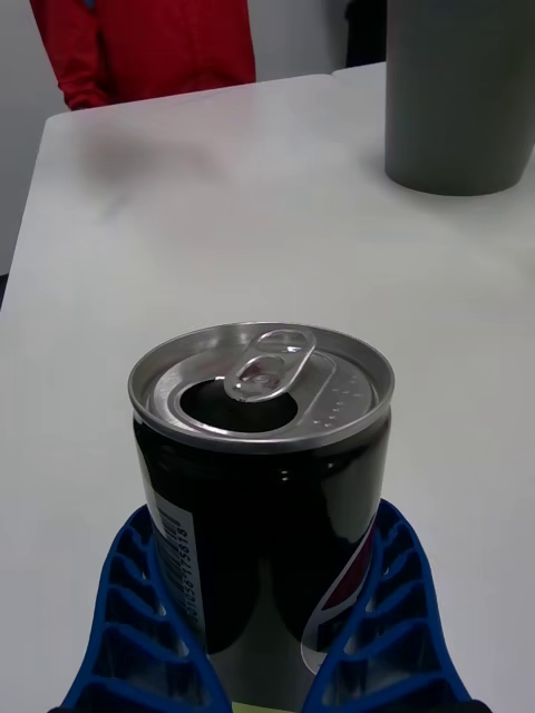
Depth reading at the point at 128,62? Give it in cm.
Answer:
It's 86.3cm away.
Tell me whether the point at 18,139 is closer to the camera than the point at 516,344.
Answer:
No.
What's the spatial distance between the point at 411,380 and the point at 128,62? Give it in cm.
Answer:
I get 91.7cm.
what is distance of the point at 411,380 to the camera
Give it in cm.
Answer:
The camera is 27.8cm from the point at 411,380.
